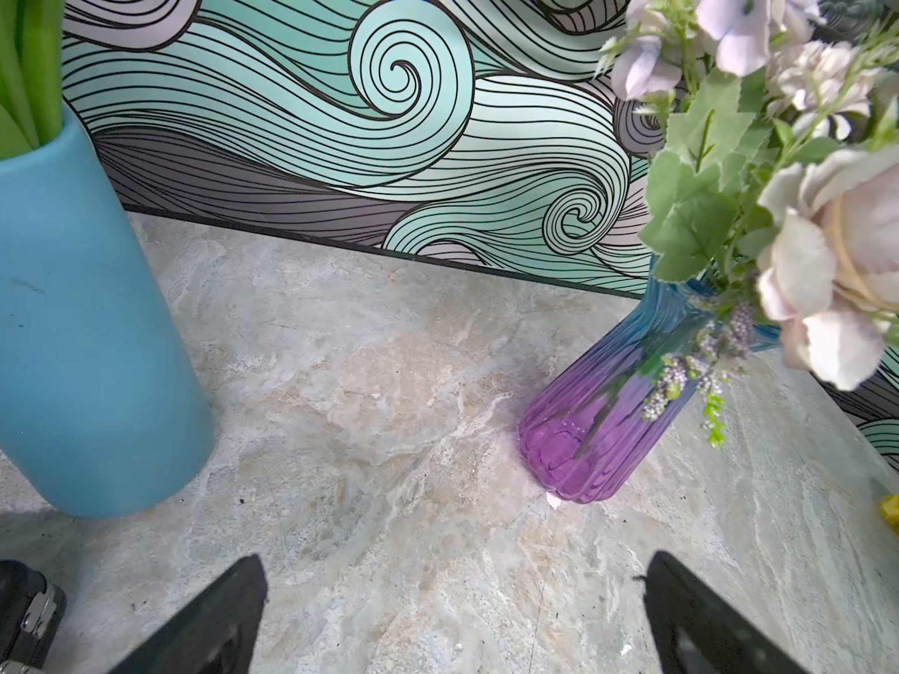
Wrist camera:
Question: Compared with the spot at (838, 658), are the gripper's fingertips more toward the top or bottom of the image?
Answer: Top

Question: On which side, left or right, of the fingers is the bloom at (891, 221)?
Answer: Right

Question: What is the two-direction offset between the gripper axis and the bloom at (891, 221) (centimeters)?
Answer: 11.6 centimeters right and 7.1 centimeters up

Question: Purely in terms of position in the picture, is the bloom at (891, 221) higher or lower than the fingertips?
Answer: Higher

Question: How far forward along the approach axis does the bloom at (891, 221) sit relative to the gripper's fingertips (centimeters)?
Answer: Approximately 4.2 centimeters

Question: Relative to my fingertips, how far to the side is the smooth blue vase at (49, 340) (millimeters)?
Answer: 165 millimeters left

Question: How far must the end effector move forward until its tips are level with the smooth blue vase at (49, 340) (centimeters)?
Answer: Approximately 7.8 centimeters

